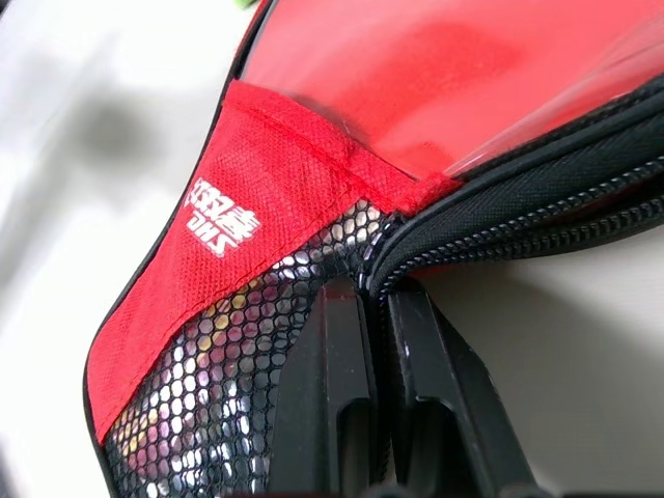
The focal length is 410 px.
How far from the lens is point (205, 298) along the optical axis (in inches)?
4.37

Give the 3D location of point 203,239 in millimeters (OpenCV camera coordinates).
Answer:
(-36, -3, 118)

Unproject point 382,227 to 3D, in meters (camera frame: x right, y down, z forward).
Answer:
(0.012, -0.005, 0.088)

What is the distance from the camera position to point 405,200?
0.277 ft

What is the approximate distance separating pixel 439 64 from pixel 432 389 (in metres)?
0.080

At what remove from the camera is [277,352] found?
98 mm

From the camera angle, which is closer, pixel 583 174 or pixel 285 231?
pixel 583 174

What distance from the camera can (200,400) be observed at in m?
0.104

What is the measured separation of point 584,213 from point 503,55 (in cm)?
4.7

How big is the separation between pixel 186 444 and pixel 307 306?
48 mm

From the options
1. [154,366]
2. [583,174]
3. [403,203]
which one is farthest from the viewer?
[154,366]

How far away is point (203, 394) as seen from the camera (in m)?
0.104

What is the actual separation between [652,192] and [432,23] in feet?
0.224

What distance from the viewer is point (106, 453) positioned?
125 mm

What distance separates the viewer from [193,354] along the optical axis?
10.9 centimetres

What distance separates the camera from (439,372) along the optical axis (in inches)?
2.49

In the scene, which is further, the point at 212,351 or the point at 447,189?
the point at 212,351
